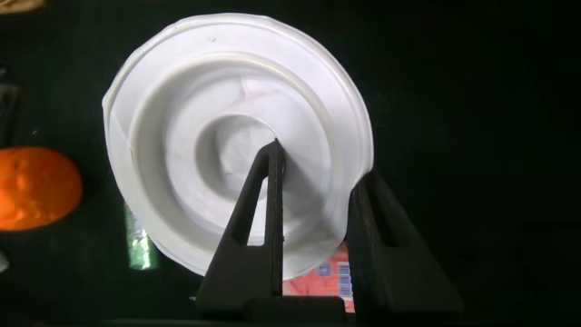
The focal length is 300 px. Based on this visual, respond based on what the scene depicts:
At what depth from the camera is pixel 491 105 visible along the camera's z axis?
0.200m

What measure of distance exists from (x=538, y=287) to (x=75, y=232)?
411 millimetres

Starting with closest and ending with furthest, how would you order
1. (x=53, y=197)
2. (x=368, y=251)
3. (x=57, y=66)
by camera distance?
(x=368, y=251), (x=53, y=197), (x=57, y=66)

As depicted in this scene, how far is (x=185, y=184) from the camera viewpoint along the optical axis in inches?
5.57

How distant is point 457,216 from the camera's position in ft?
0.709

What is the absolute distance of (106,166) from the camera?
0.279 meters

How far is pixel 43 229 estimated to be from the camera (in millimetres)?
310

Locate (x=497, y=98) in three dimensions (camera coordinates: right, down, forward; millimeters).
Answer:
(143, -46, 199)

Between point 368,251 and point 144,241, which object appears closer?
point 368,251

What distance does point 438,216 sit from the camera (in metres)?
0.219

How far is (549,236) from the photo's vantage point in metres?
0.205

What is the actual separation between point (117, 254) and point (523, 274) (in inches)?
13.88

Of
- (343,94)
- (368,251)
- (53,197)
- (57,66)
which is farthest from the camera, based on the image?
(57,66)

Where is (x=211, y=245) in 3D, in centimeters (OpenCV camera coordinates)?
(-3.7, 3.7, 14.0)

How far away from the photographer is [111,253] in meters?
0.295

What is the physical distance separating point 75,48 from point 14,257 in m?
0.243

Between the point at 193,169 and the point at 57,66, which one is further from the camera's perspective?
the point at 57,66

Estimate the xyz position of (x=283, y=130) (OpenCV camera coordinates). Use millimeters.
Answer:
(-2, -15, 125)

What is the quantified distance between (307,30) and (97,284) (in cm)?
32.1

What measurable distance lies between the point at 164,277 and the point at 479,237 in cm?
27.5

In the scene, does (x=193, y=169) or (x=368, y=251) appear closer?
(x=368, y=251)

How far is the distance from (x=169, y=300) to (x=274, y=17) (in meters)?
0.274

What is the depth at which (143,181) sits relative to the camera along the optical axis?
0.134 m
